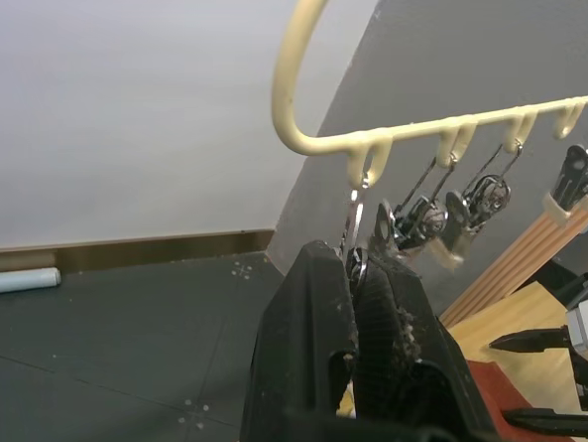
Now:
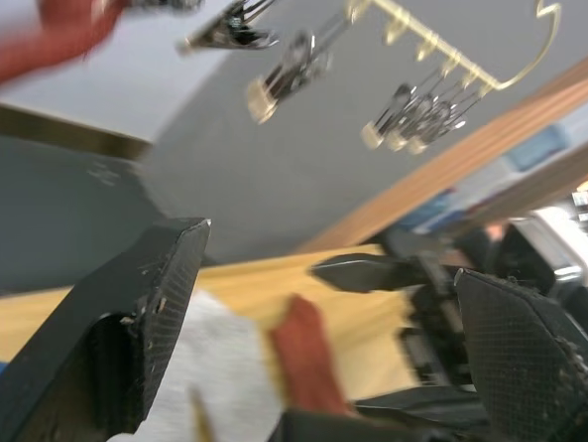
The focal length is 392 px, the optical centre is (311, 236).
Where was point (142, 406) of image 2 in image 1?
on the gripper
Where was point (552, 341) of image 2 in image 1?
on the gripper
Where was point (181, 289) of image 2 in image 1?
on the gripper
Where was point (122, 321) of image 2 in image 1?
on the gripper
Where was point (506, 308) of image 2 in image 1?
on the gripper
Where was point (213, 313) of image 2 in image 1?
hidden
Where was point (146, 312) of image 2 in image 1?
on the gripper
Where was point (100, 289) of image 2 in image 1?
on the gripper
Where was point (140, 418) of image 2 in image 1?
on the gripper
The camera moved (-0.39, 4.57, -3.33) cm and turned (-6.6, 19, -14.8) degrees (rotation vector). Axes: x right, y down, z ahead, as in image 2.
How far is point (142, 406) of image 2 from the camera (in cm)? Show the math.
In image 1: it moves with the camera, so can't triangulate
Depth ≈ 6.8 cm
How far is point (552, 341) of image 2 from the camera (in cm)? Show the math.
In image 1: it moves with the camera, so can't triangulate
Depth ≈ 7.0 cm
